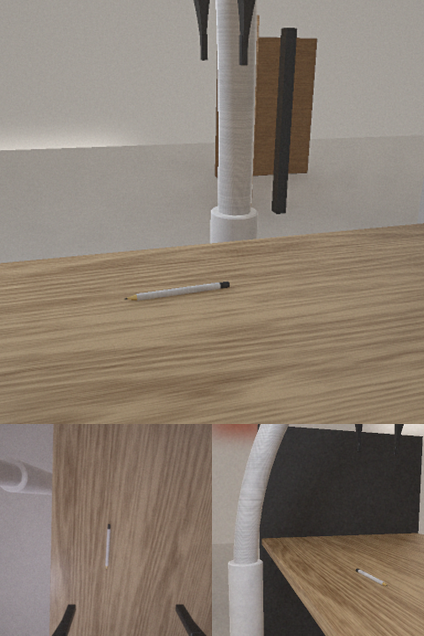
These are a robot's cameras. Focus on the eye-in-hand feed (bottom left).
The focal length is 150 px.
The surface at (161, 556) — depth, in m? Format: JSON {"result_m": 0.438}
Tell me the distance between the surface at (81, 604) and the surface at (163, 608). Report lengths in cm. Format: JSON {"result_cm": 27.0}
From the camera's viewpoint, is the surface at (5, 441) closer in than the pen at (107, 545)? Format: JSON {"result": false}
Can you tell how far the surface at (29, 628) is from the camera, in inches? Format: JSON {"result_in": 50.9}
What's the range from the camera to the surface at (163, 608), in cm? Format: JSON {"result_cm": 47.3}
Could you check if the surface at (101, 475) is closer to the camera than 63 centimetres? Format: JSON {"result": true}
